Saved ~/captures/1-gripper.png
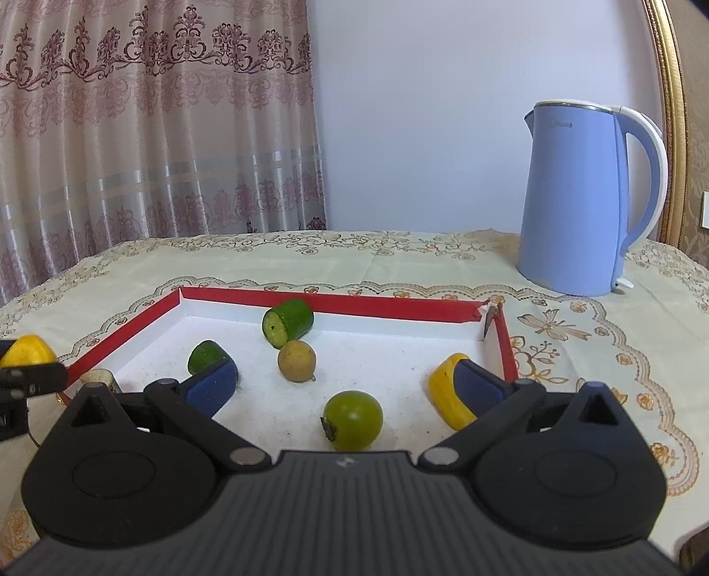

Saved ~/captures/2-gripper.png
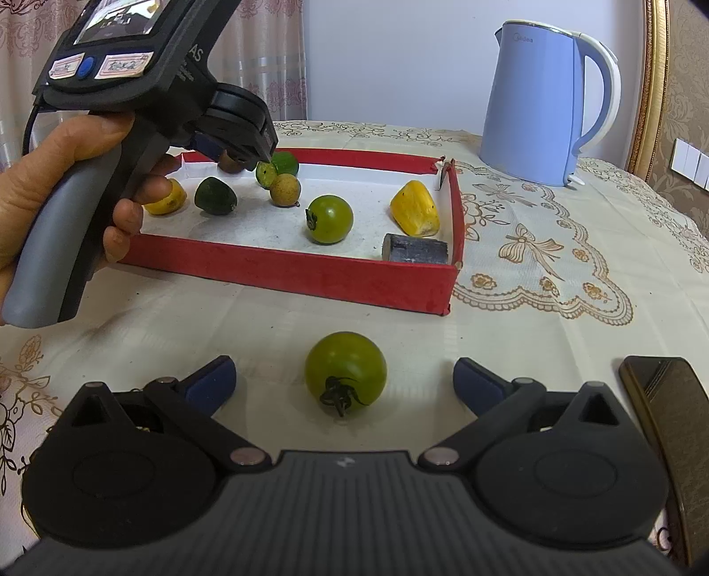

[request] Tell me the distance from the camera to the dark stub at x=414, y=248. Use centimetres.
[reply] The dark stub at x=414, y=248 sits about 17.7 cm away.
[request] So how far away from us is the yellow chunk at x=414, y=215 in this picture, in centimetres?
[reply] Looks like 24.3 cm.
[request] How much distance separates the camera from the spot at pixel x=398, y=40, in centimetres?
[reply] It's about 95.5 cm away.
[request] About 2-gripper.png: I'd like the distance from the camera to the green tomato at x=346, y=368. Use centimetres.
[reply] It's 12.8 cm away.
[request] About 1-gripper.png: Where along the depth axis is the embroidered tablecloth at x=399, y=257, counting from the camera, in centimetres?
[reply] About 47.1 cm.
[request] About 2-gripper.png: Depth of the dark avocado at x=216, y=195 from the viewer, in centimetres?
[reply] Depth: 26.4 cm.
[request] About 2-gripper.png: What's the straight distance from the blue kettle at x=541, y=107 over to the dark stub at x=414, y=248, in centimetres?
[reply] roughly 34.2 cm
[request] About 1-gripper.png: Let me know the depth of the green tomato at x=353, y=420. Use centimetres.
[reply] That's 16.4 cm.
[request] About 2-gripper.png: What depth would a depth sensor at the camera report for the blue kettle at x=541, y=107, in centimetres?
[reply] Estimated at 33.3 cm.
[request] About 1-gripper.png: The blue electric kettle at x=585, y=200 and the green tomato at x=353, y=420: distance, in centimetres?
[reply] Around 34.1 cm, point to point.
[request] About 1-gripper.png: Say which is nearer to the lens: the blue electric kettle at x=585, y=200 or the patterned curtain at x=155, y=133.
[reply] The blue electric kettle is the nearer one.
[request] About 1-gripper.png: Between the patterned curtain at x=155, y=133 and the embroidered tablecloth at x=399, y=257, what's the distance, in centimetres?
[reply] approx 88.3 cm
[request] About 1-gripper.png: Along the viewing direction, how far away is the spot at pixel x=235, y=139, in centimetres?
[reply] 104.2 cm.
